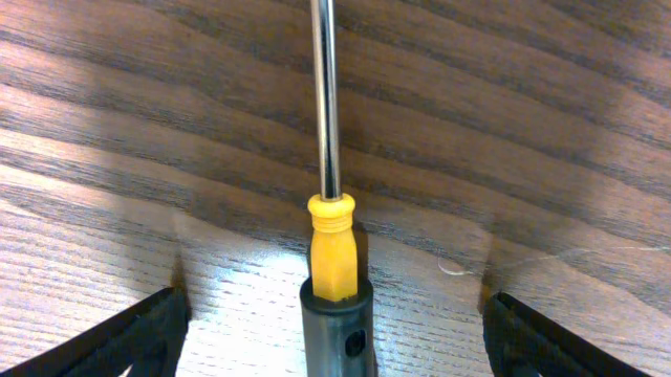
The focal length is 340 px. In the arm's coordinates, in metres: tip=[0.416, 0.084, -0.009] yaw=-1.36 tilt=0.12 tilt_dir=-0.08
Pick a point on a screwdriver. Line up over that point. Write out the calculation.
Screwdriver: pixel (337, 293)
Where the gripper would land: (335, 309)
Gap right in the image ≈ 0.000 m
Gap up in the image ≈ 0.013 m
Image right, in the arm's axes = (cos(yaw), sin(yaw)) = (cos(-1.36), sin(-1.36)) = (0.209, -0.978)
Image up, in the arm's axes = (-sin(yaw), cos(yaw)) = (0.978, 0.209)
Move = gap right × image right + gap up × image up = 0.000 × (0.209, -0.978) + 0.013 × (0.978, 0.209) = (0.013, 0.003) m
New position = tip + move = (0.416, 0.084) + (0.013, 0.003) = (0.429, 0.087) m
Length of the move = √(0.013² + 0.003²) = 0.013 m
Already lined up (within 0.02 m)? 0.013 < 0.02, so yes
